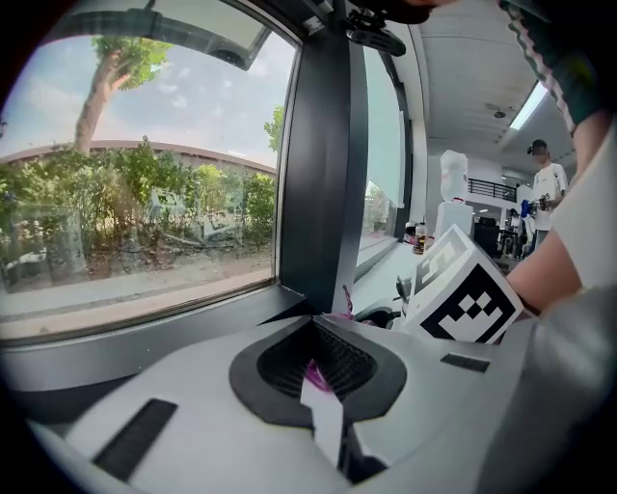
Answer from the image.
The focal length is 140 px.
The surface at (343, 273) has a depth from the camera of 20.5 centimeters.
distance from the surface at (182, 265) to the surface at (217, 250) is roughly 5.3 centimeters
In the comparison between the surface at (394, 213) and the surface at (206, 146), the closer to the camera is the surface at (206, 146).
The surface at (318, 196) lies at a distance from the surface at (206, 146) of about 16.9 centimeters.
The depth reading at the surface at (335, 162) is 17.3 centimeters.
